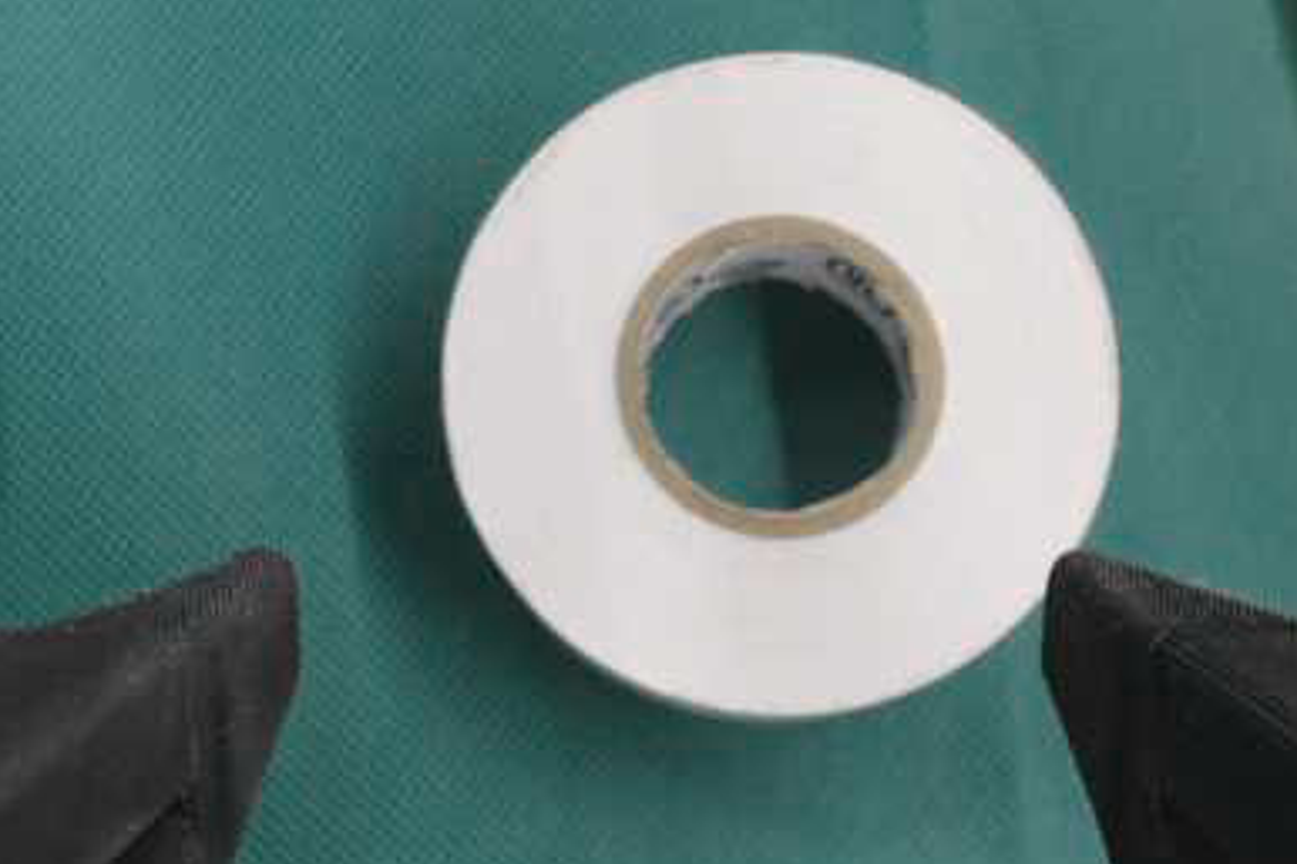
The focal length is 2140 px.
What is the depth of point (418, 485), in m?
0.25
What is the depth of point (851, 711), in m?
0.23
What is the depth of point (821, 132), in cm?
24.2
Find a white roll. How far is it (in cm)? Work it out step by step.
Location: (845, 179)
Edges: (445, 386), (1117, 386)
Size in pixels = 1117 - 445 = 672 px
Physical size ≈ 7.5 cm
Distance = focal length × physical size / size in pixels = 2140 × 7.5 / 672 = 23.9 cm
